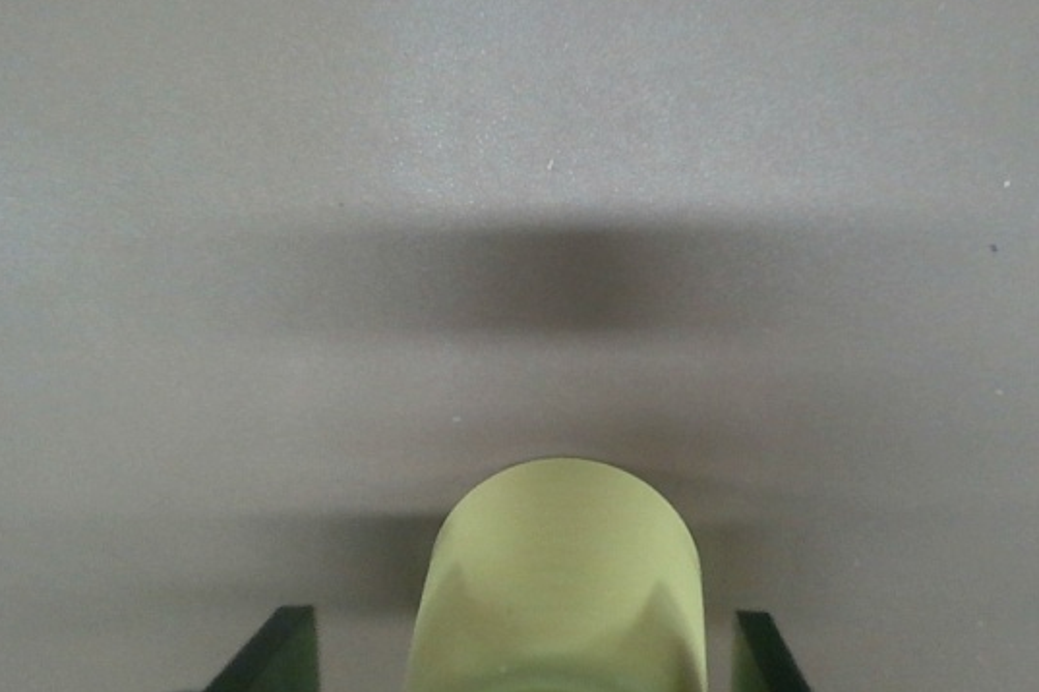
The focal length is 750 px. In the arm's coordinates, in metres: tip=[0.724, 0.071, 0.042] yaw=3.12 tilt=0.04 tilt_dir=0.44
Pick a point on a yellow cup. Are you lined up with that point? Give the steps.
Yellow cup: pixel (548, 667)
Spot straight below the gripper: (532, 632)
Offset right in the image ≈ 0.006 m
Offset up in the image ≈ 0.012 m (measured parallel to the ground, though from here the point appears below the landing spot)
Image right, in the arm's axes = (cos(yaw), sin(yaw)) = (cos(3.12), sin(3.12)) = (-1.000, 0.022)
Image up, in the arm's axes = (-sin(yaw), cos(yaw)) = (-0.022, -1.000)
Move = offset right * image right + offset up * image up = 0.006 * (-1.000, 0.022) + 0.012 * (-0.022, -1.000) = (-0.006, -0.012) m
Goal = tip + move = (0.724, 0.071) + (-0.006, -0.012) = (0.718, 0.059) m
Length of the move = sqrt((-0.006)^2 + (-0.012)^2) = 0.013 m
Lined up (within 0.02 m)? 0.013 < 0.02, so yes
